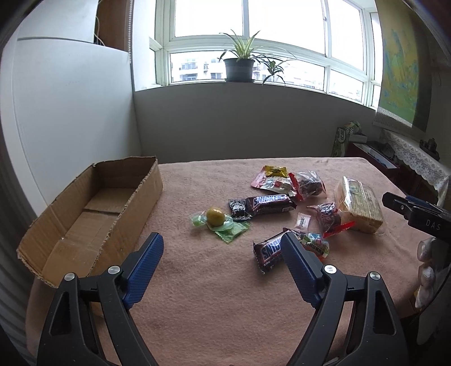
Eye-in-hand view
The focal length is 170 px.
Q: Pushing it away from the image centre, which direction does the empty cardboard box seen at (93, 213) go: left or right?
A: Left
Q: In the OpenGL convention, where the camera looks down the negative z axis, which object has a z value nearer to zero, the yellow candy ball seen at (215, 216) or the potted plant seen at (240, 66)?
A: The yellow candy ball
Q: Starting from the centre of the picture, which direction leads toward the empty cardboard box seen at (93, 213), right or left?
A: Left
